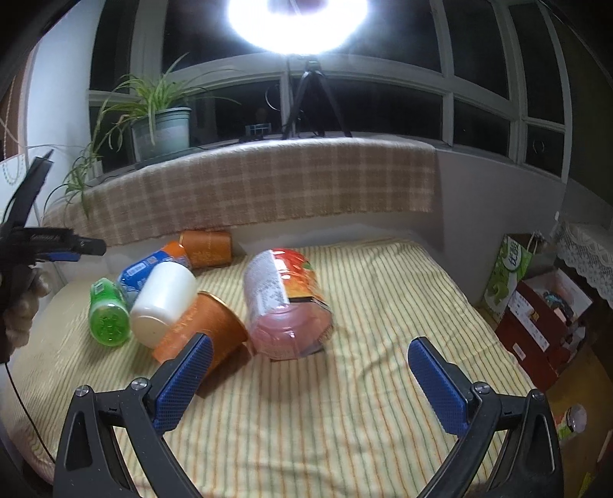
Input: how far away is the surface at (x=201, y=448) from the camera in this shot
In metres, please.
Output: 0.143 metres.
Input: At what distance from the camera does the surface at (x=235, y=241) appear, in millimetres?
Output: 413 millimetres.
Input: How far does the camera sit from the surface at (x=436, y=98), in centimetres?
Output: 94.7 centimetres.
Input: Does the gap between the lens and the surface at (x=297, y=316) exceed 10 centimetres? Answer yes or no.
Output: Yes.
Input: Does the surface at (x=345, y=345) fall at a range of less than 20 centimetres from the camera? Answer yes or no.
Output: No.
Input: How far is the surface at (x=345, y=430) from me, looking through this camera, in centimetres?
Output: 16.3 centimetres.
